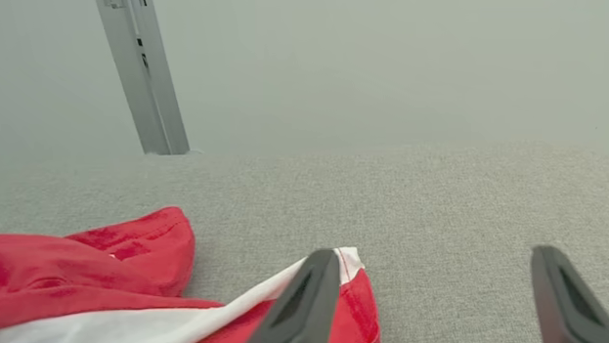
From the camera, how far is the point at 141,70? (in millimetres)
837 millimetres.
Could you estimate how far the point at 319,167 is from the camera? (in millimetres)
462 millimetres.
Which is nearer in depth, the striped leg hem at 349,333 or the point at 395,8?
The striped leg hem at 349,333.
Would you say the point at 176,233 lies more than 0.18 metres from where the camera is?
Yes.
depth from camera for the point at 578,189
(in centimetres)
38.4 centimetres.
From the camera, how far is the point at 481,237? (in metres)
0.323 metres.
